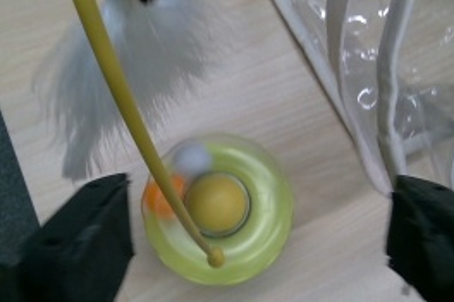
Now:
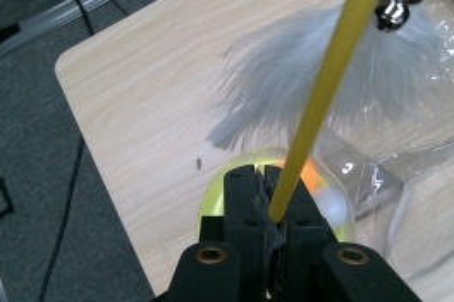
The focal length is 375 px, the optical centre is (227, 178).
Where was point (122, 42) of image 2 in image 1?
out of view
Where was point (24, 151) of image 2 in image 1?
out of view
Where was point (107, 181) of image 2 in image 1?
out of view
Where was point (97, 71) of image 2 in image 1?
out of view
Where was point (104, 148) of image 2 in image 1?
out of view
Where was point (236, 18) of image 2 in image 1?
out of view
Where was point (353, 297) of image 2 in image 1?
on the gripper
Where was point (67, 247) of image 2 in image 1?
out of view
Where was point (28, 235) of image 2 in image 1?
out of view
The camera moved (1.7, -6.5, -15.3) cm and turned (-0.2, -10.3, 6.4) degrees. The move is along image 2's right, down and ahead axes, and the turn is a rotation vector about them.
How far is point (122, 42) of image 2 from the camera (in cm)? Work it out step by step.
In image 1: out of view, so can't triangulate
Estimated depth ≈ 47.6 cm
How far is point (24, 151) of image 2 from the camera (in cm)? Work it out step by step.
In image 1: out of view, so can't triangulate
Estimated depth ≈ 116.8 cm
